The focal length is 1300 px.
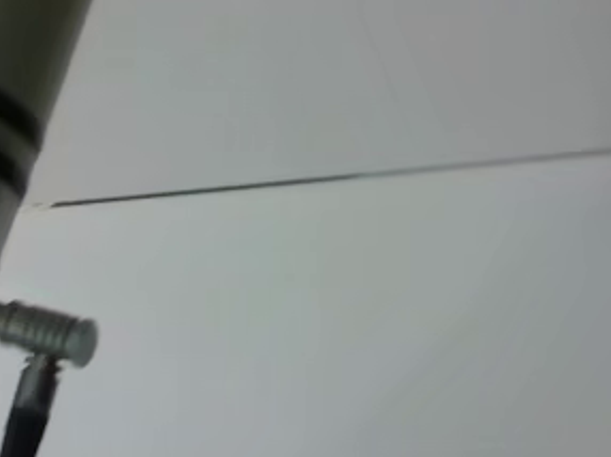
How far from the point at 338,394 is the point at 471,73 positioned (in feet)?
0.703

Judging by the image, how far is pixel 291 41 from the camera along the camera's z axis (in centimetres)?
80.4

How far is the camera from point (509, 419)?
661mm

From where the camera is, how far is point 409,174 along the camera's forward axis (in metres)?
0.827

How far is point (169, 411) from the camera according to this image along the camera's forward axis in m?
0.738

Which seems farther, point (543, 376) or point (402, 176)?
point (402, 176)

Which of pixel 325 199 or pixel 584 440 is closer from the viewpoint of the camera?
pixel 584 440

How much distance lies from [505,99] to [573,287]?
13.3 centimetres

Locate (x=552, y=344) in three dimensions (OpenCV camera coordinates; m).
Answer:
(0.127, 0.061, 0.690)

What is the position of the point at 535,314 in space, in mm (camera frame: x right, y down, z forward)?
(122, 47, 709)

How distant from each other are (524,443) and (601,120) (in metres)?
0.226

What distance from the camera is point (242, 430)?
70.9cm

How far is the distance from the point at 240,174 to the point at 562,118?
0.688 feet

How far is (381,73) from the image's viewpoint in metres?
0.801

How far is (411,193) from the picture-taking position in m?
0.815

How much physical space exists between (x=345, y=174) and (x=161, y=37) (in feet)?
0.479

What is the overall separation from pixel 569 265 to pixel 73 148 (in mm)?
362

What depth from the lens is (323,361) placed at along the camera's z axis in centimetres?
72.9

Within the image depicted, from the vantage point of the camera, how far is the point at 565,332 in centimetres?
69.5

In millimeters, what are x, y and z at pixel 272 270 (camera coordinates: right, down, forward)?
(-20, 26, 803)
